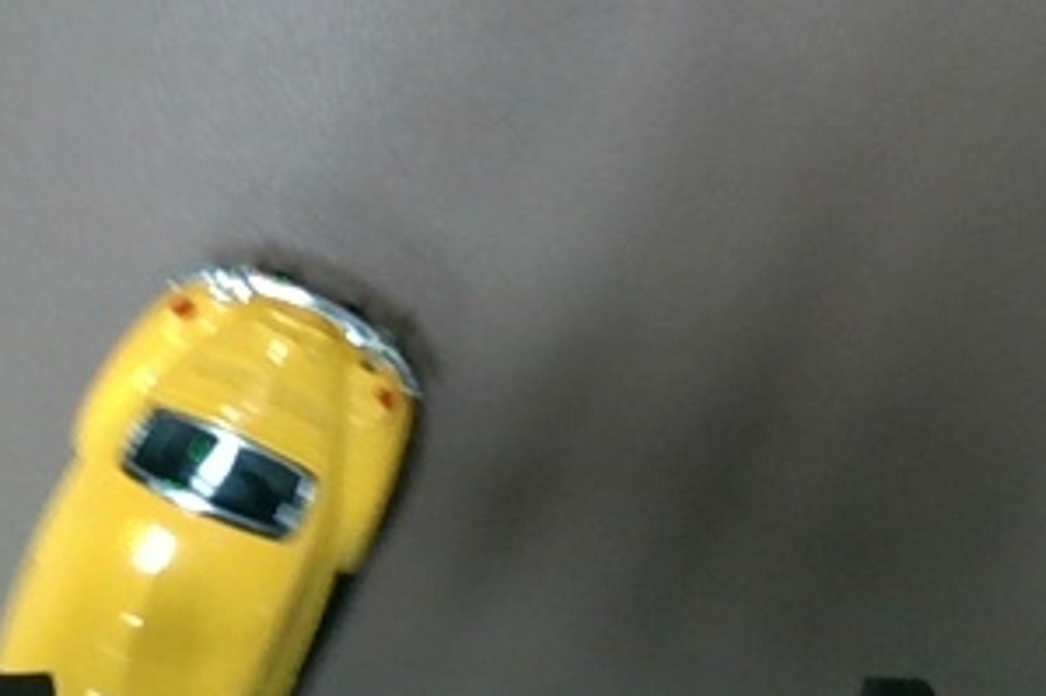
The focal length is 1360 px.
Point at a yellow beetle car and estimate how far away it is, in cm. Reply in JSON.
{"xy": [246, 417], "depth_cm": 18.5}
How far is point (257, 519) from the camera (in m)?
0.185
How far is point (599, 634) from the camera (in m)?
0.219
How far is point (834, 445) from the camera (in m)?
0.215
